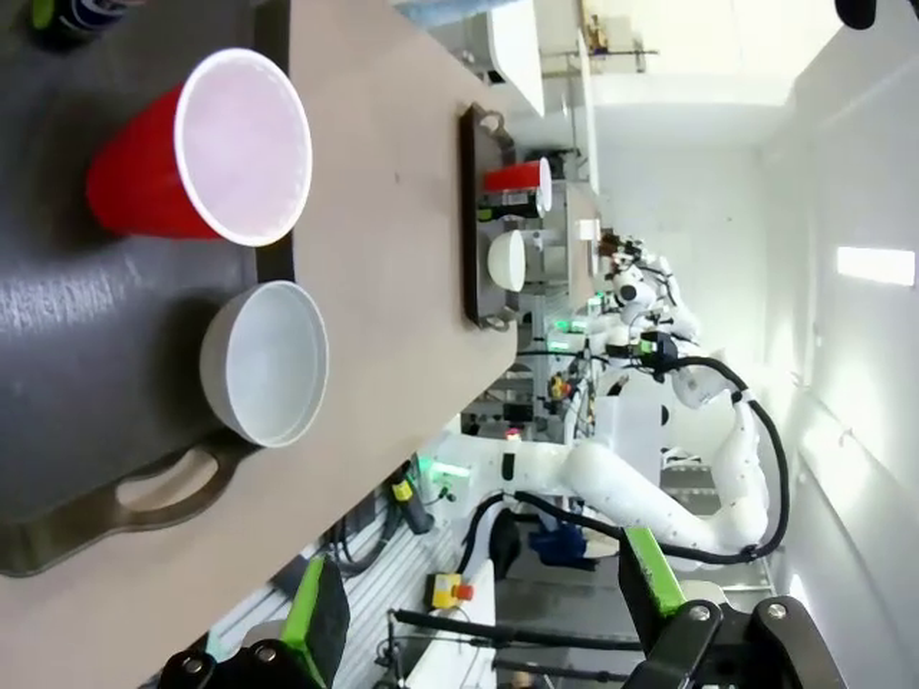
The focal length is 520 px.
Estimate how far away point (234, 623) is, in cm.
58.8
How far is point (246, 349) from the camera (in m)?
0.379
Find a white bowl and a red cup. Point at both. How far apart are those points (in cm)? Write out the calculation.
White bowl: at (266, 345), depth ~ 39.2 cm
Red cup: at (211, 164), depth ~ 26.4 cm
Gap across the image ~ 10.2 cm
Depth gap = 39.2 - 26.4 = 12.8 cm
Straight-line distance = sqrt(gap across the image**2 + depth gap**2) = sqrt(10.2**2 + 12.8**2) = 16.4 cm
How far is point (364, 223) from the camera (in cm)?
58.7
